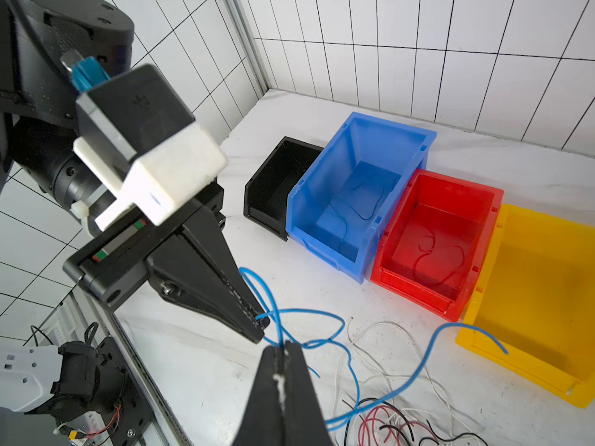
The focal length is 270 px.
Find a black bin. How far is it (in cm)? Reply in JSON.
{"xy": [269, 174], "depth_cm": 58.0}
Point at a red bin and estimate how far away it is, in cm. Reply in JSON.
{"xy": [457, 182], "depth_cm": 40.2}
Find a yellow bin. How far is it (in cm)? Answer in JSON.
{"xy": [556, 223], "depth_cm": 33.0}
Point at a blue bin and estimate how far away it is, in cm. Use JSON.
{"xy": [391, 126], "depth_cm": 45.8}
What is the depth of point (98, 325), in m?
0.585
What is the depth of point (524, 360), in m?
0.306
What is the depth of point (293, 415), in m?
0.063
